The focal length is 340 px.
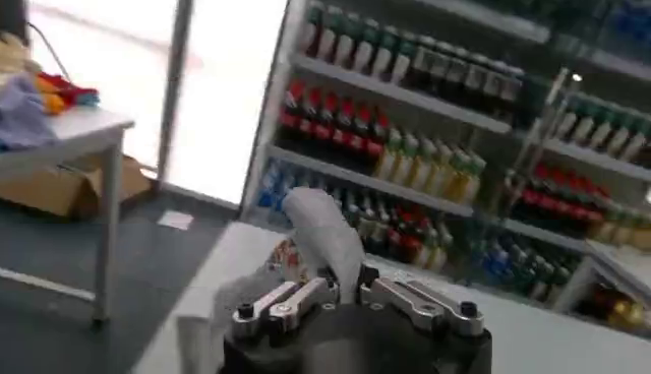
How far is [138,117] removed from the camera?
1.96 m

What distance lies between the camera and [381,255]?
4.788ft

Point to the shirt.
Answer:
[324, 236]

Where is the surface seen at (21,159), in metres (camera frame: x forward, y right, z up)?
(0.625, -0.571, 0.060)

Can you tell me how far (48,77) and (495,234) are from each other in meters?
1.54

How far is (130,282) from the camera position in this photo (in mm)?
1391

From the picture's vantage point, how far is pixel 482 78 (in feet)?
4.16

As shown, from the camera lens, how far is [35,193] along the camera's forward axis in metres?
1.55

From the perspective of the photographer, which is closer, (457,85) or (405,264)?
(457,85)

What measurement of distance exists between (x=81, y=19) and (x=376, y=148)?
5.776 ft

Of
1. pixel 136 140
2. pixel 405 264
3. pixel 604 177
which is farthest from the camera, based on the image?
pixel 136 140

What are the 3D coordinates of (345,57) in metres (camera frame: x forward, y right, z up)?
(1.250, 0.070, 0.500)

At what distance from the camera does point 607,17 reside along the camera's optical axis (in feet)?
3.45

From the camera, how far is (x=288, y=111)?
4.248ft

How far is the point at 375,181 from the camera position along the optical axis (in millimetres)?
1344

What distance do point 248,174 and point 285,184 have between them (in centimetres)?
19.9

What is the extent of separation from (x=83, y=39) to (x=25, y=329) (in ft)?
5.02

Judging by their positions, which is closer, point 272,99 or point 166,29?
point 272,99
